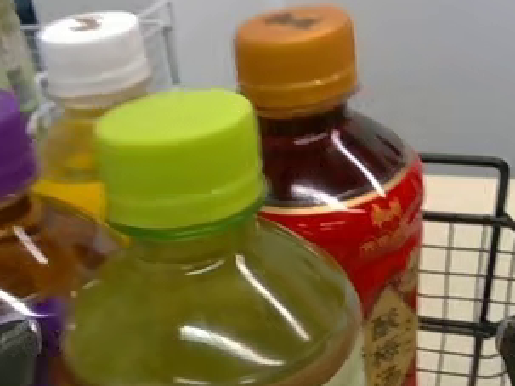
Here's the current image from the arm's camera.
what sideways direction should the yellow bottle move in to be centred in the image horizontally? Right
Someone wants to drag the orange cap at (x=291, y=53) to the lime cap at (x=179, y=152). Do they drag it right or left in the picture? Left
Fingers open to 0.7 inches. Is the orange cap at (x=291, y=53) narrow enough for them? Nope
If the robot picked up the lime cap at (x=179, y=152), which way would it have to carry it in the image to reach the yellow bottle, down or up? Up
